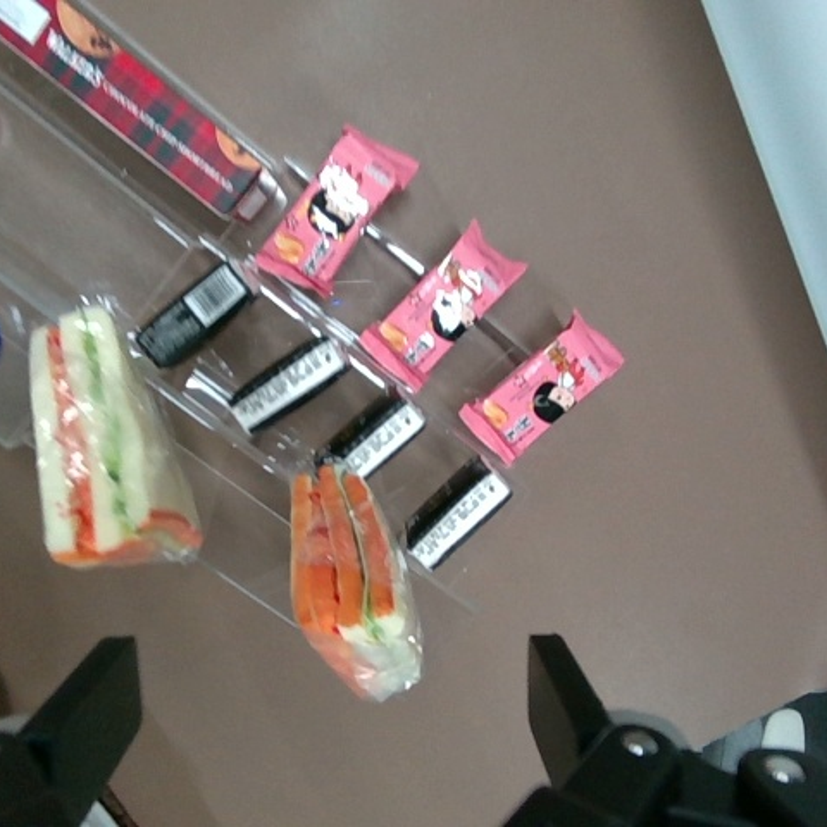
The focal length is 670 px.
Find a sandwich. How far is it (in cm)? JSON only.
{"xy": [116, 491], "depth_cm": 29.8}
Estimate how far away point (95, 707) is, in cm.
11.6
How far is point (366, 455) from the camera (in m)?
0.40
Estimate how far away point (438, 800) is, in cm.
61.0
